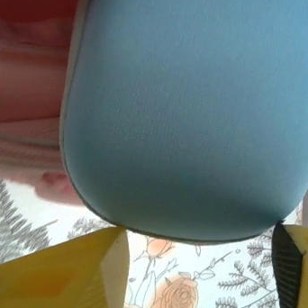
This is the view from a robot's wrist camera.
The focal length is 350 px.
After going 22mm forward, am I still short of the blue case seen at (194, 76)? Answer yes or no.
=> No
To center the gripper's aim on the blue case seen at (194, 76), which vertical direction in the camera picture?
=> Direction: up.
